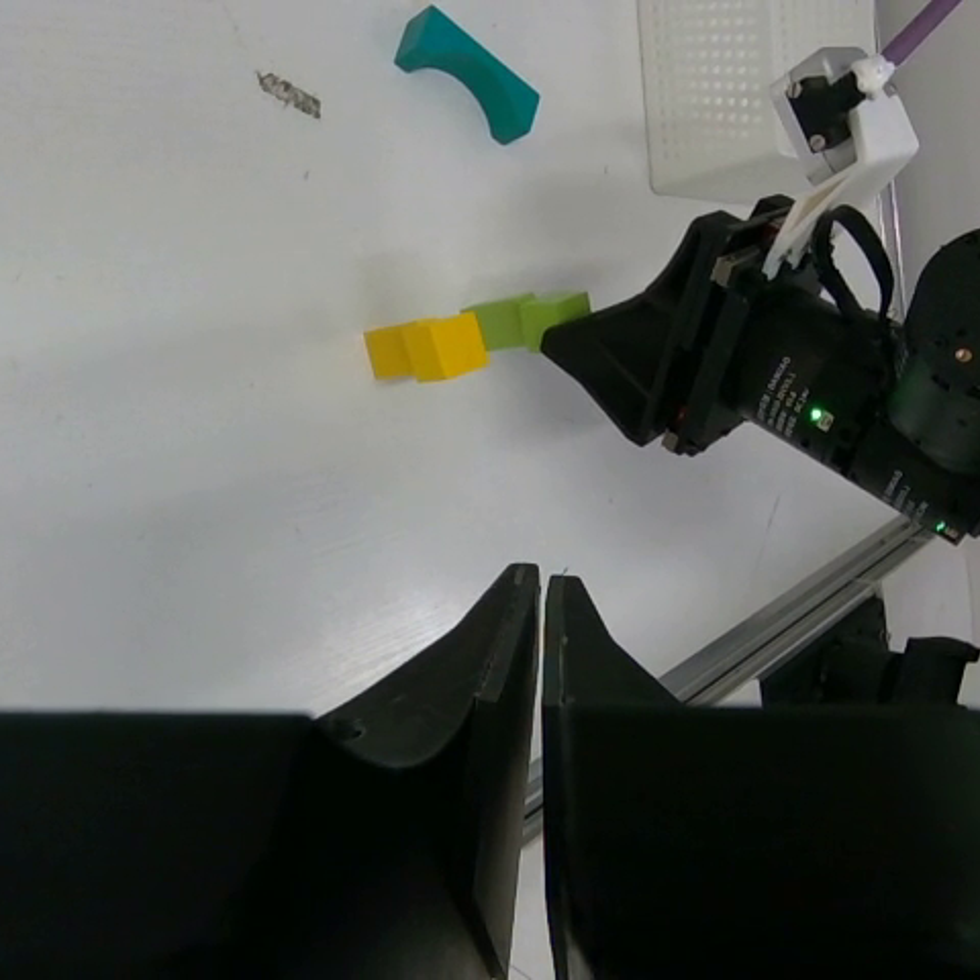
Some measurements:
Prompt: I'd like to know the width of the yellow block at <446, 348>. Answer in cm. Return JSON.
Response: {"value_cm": 3.4}

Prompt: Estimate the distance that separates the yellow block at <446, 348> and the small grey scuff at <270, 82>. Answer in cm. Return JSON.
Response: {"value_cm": 15.2}

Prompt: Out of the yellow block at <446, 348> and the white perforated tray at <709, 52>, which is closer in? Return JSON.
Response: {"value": "yellow block"}

